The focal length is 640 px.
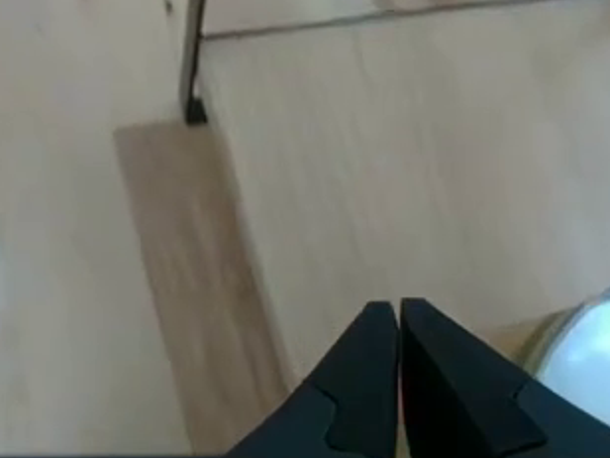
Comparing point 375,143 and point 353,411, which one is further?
point 375,143

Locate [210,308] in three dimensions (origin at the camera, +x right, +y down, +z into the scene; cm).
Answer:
(-3.3, 2.8, 22.8)

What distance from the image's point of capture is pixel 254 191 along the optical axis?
19.6 cm

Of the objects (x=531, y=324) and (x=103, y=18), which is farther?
(x=103, y=18)

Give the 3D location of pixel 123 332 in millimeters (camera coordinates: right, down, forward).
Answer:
(-60, 34, 219)

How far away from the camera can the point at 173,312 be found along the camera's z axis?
0.224 meters

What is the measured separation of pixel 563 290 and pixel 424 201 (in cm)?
5.4

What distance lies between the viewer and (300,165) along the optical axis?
0.201m

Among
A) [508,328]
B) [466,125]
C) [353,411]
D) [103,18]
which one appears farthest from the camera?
[103,18]

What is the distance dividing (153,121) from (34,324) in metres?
0.083

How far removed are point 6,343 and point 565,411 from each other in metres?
0.189

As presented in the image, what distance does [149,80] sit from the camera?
0.247 m

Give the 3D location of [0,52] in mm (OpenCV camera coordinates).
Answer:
(-110, -64, 237)

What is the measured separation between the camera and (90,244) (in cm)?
22.5

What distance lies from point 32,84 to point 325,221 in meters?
0.123

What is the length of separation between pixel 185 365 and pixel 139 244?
45 mm

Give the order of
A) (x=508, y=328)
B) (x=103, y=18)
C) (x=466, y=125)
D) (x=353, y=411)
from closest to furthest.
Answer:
(x=353, y=411) < (x=508, y=328) < (x=466, y=125) < (x=103, y=18)

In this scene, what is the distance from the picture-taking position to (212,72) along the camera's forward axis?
0.204 meters

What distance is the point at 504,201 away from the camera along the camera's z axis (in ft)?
0.696

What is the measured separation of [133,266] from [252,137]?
6.5 centimetres

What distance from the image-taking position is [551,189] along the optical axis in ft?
0.714

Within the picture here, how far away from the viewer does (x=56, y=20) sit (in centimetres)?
24.5

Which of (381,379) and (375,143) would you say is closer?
(381,379)
